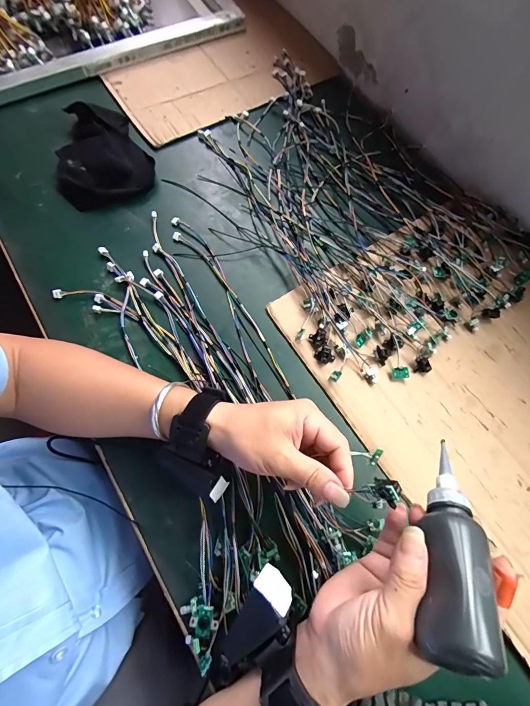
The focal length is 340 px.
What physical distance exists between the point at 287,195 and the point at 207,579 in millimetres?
479

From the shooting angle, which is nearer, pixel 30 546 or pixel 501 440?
pixel 30 546

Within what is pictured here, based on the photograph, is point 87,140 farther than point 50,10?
No

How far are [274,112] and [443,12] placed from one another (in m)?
0.253

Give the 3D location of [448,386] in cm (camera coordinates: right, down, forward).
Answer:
(21.4, 4.0, 39.5)

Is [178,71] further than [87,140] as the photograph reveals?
Yes

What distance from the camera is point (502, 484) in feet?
1.180

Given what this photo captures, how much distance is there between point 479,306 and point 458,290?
32 mm

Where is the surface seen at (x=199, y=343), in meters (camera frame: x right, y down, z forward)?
(-0.077, -0.012, 0.401)

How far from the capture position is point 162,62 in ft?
1.921

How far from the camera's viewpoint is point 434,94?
0.496 m

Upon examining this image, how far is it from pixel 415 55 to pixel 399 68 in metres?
0.030

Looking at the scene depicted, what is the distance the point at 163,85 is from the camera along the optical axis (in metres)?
0.560

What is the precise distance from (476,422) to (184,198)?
18.72 inches

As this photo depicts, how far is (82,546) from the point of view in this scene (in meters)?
0.368

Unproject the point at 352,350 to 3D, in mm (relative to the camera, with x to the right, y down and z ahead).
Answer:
(102, -3, 397)

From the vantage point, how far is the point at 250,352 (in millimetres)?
403

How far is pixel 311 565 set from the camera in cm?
31.8

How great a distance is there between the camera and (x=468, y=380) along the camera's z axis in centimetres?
39.9

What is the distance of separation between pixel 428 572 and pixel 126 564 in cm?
32.2

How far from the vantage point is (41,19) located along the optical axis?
577 millimetres

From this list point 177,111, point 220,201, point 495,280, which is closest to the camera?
point 495,280

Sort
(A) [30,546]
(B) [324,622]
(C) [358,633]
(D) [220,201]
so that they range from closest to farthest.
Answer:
(C) [358,633]
(B) [324,622]
(A) [30,546]
(D) [220,201]
